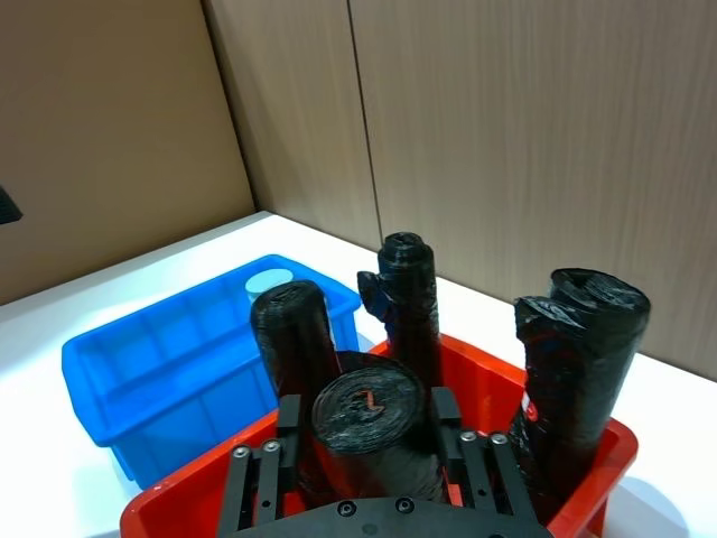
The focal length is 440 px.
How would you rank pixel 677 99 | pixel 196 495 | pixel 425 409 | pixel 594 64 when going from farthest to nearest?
pixel 594 64 > pixel 677 99 > pixel 196 495 > pixel 425 409

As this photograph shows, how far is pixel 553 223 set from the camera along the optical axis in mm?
418

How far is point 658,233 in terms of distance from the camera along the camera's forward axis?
1.142 ft

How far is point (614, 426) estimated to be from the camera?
0.820 ft

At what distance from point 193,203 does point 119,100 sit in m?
0.217

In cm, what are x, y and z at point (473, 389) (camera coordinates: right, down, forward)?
(8.7, 9.0, 32.9)

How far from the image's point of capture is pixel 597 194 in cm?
37.4

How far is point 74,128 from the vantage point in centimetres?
71.8

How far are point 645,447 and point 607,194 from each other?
19.8cm

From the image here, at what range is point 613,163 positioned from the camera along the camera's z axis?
354 mm

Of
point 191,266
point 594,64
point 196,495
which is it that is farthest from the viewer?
point 191,266

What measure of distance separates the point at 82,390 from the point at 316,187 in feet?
1.571

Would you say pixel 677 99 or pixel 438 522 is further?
pixel 677 99

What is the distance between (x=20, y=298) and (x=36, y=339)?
191 mm

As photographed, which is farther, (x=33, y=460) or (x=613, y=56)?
(x=33, y=460)

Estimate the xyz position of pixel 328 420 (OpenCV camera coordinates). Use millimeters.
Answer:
(-9, 50, 147)

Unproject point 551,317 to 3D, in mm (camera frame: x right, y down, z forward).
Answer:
(93, 23, 210)

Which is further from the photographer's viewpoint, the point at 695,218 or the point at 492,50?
the point at 492,50

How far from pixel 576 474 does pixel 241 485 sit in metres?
0.193

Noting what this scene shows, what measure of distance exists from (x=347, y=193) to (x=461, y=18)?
308mm

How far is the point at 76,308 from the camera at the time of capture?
663 millimetres

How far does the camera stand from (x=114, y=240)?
0.801 meters

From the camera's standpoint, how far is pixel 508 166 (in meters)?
0.433
